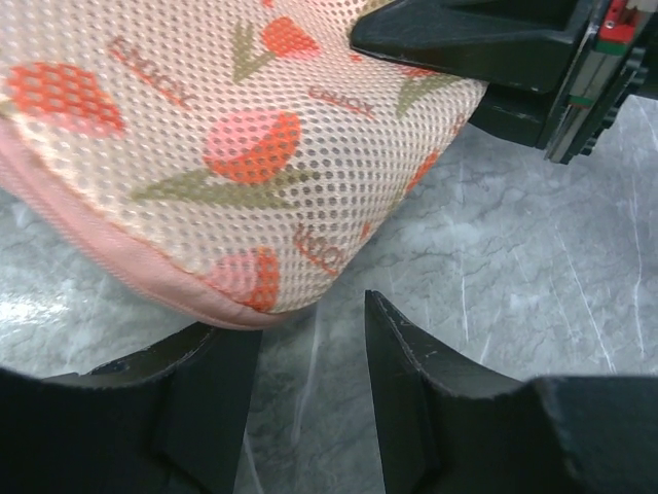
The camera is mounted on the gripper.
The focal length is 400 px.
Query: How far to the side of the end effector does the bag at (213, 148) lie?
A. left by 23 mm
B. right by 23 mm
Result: A
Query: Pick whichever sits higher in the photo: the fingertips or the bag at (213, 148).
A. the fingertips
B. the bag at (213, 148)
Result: B
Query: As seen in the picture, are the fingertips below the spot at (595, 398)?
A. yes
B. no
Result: B
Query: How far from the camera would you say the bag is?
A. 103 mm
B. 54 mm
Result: A
